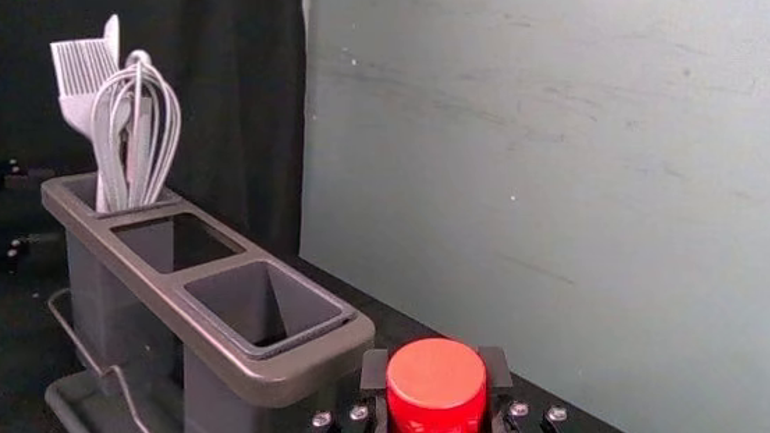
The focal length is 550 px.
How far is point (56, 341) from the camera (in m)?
0.426
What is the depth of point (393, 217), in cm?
92.7
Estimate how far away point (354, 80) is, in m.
0.929
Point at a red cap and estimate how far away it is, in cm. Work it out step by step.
Pixel: (435, 375)
Opposite edges: (387, 401), (485, 401)
Size in the image = 485 − 387 = 98 px
Physical size ≈ 2.3 cm
Depth = focal length × physical size ÷ size in the image = 550 × 2.3 ÷ 98 = 12.9 cm
